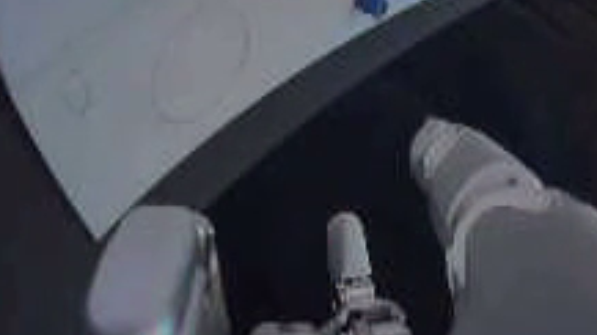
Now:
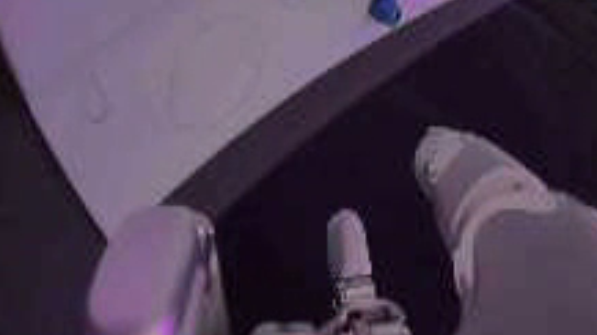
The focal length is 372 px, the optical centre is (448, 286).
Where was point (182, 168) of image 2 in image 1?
[167, 161]
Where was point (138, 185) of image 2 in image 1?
[123, 178]
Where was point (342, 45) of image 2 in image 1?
[329, 37]
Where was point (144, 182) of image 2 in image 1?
[129, 175]
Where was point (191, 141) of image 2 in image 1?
[174, 133]
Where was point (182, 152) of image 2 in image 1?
[166, 144]
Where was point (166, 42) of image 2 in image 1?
[148, 33]
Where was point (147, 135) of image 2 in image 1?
[130, 128]
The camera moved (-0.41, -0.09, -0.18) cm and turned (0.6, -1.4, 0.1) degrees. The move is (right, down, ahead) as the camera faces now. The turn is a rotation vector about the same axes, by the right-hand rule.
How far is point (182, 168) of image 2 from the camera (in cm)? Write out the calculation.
Match in image 1: (167, 161)
Lens distortion: too large to triangulate
Depth ≈ 19.7 cm
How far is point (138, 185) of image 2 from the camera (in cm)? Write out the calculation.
Match in image 1: (123, 178)
Lens distortion: too large to triangulate
Depth ≈ 16.6 cm
